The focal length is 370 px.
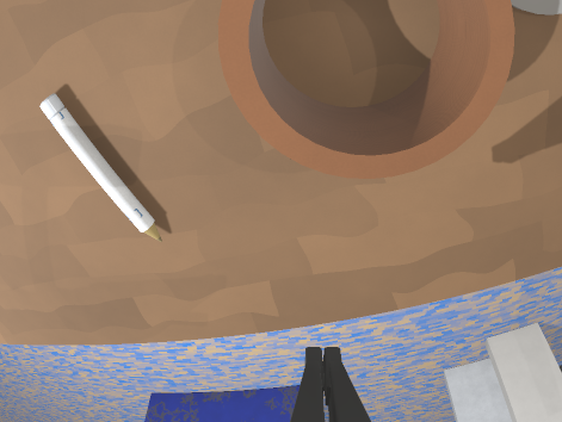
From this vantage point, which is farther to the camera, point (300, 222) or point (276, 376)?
point (276, 376)

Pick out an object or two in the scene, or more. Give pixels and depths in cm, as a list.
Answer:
- pen [98, 166]: 17.3 cm

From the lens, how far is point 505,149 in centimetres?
16.9

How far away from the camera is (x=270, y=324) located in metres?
0.25

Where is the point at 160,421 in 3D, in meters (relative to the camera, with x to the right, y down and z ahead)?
(-0.580, 0.998, 1.527)

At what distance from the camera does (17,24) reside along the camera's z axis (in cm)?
13.7

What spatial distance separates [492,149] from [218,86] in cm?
13.9

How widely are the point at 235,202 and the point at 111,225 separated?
0.260 ft

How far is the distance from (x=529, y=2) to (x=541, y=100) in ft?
0.17

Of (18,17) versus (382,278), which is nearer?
(18,17)

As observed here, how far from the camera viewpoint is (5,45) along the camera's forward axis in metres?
0.14

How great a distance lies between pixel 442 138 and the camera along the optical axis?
0.12m

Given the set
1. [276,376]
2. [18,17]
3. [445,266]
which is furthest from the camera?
[276,376]

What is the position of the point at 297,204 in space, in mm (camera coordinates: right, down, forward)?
(9, -3, 193)

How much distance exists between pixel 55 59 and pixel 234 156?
0.340ft

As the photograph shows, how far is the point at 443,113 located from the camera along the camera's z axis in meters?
0.12

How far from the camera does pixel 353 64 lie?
5.91 inches

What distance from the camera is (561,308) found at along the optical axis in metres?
1.25
